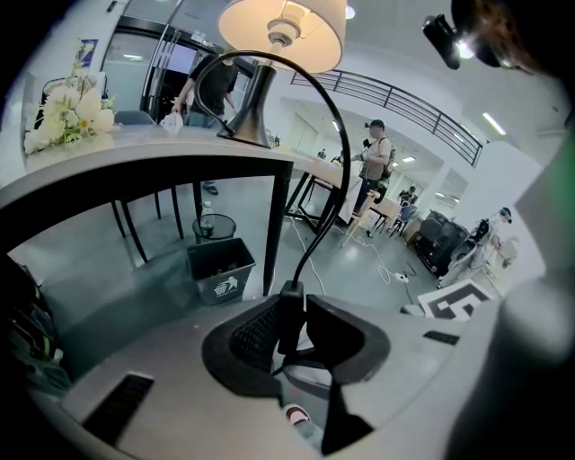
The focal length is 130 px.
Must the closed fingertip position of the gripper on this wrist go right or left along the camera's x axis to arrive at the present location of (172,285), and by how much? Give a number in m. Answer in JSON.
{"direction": "left", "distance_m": 0.638}

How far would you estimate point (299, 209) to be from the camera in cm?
184.2

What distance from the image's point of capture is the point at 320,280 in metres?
0.969

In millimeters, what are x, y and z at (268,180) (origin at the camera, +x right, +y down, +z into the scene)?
(-422, -991, 2631)

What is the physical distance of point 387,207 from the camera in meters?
2.150

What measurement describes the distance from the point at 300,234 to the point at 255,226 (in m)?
0.459

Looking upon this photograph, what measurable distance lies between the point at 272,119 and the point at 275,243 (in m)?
4.647

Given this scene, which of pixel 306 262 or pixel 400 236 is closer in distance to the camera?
pixel 306 262

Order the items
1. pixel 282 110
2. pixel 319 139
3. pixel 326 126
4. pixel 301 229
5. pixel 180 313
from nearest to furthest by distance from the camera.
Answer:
pixel 180 313, pixel 301 229, pixel 282 110, pixel 326 126, pixel 319 139

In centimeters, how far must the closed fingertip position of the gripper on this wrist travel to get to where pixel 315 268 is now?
101.6

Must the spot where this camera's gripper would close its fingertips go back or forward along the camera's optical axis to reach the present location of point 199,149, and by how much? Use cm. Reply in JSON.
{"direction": "back", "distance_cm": 2.1}

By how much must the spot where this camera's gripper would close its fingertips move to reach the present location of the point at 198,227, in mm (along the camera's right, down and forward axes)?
(-537, -62, 594)

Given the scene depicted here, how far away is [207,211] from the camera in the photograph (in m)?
0.740

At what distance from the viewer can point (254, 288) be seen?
75.2 cm

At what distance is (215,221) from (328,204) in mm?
1036

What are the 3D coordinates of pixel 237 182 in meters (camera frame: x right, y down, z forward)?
(-0.812, -0.733, 2.005)

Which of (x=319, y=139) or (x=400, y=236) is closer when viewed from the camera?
(x=400, y=236)

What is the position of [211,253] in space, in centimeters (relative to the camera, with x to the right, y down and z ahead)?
(-36.3, 11.6, 58.1)

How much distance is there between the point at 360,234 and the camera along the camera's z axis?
6.460ft

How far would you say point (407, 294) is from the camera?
3.731ft

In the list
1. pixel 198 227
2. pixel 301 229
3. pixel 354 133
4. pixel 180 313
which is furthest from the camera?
pixel 354 133

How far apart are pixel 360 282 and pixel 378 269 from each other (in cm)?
46.4

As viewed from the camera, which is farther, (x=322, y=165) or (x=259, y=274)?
(x=322, y=165)

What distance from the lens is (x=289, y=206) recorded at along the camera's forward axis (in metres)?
1.520

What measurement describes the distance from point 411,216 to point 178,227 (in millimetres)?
3838

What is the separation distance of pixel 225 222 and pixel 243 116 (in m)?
0.701

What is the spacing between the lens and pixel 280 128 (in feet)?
13.106
